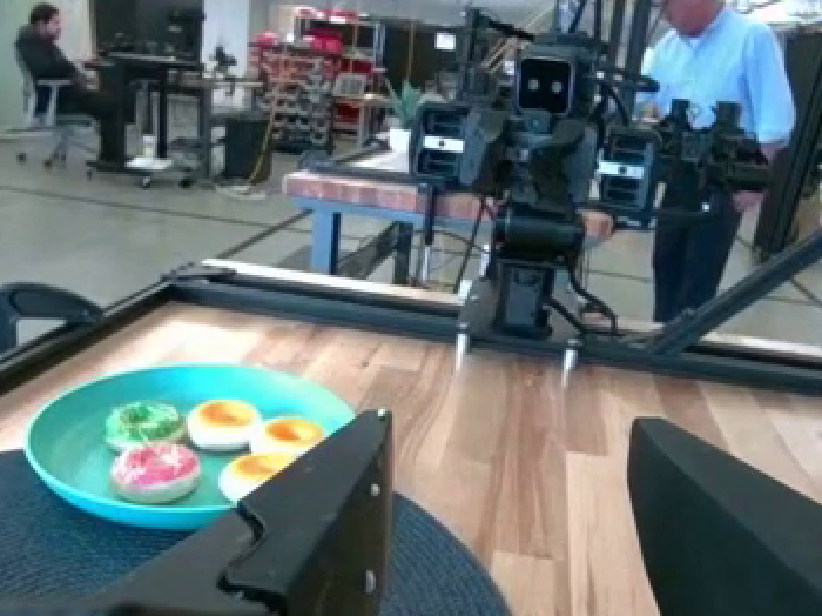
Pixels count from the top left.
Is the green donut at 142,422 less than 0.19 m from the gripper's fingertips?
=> No.
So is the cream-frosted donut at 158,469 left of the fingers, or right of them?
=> Left.
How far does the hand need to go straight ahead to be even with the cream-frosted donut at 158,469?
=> 294 mm.
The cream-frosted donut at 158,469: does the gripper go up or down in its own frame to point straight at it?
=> Down.
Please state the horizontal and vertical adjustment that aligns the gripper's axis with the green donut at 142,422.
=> Left by 220 mm, then down by 175 mm.
